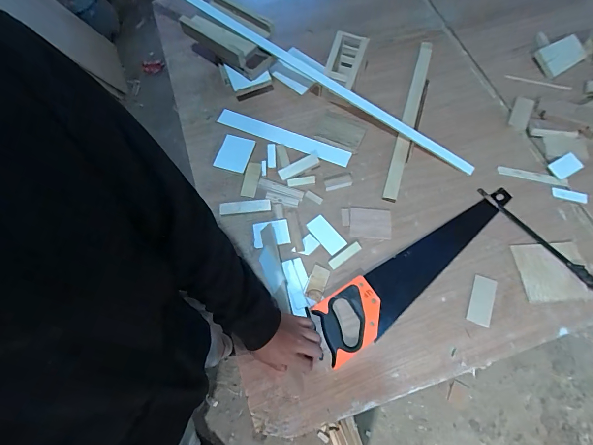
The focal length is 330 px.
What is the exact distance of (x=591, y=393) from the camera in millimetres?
1279

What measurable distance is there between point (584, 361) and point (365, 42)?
4.849 ft

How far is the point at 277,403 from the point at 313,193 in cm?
42.6

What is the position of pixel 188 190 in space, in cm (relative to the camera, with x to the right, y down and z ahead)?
(-13.3, -3.9, 40.8)

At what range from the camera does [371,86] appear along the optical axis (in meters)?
0.841

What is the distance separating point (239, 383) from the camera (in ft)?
4.226

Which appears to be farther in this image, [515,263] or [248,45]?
[248,45]

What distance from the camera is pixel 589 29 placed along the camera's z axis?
96.3cm

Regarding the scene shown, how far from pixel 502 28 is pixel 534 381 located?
125.0 cm

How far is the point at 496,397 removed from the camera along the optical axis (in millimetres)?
1265

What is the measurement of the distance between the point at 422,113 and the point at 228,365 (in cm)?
111.4

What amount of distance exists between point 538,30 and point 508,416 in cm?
129.6

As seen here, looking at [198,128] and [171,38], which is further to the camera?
[171,38]

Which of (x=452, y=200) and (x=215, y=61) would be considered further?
(x=215, y=61)

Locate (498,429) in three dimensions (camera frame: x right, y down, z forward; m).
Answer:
(0.738, 0.756, 1.231)

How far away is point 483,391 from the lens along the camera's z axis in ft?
4.179

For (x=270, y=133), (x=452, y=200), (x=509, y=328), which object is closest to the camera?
(x=509, y=328)

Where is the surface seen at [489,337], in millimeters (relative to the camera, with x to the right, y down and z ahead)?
(368, 220, 643)

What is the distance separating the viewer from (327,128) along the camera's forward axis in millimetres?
815

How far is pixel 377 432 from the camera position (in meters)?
1.240

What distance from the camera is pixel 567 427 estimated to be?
1.230 meters

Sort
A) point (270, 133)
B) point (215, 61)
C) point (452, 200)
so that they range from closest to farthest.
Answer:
point (452, 200) < point (270, 133) < point (215, 61)

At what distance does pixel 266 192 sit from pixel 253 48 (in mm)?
377
